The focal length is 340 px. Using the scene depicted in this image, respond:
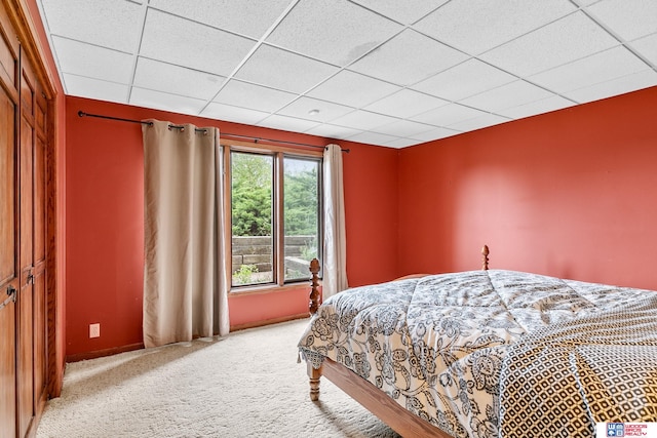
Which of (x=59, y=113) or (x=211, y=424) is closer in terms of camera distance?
(x=211, y=424)

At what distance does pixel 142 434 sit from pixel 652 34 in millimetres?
3809

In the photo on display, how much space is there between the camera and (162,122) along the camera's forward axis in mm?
3352

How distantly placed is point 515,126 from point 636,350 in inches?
120

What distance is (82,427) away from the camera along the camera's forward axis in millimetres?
2092

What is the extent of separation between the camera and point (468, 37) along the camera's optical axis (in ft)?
6.70

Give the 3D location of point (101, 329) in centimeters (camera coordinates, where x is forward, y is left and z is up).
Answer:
(319, 211, -103)

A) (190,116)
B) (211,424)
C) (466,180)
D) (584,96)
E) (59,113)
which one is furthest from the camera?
(466,180)

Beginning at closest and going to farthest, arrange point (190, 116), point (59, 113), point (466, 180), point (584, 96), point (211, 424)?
1. point (211, 424)
2. point (59, 113)
3. point (584, 96)
4. point (190, 116)
5. point (466, 180)

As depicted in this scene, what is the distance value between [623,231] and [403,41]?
8.44 ft

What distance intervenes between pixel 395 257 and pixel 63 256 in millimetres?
3959

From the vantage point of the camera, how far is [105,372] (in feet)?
9.26

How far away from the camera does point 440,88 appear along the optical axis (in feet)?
9.29

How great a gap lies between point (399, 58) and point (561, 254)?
2.54 metres

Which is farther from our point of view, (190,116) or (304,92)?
(190,116)

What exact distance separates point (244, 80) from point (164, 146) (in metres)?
1.23

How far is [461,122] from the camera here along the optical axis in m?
3.81

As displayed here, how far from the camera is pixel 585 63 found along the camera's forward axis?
7.75 ft

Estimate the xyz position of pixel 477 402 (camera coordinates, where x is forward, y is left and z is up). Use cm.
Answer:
(131, -57, -70)

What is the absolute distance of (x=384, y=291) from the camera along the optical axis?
229 centimetres

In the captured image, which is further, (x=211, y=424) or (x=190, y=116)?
(x=190, y=116)

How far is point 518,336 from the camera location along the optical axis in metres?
1.45

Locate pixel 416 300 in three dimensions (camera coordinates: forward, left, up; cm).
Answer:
(210, -54, -50)
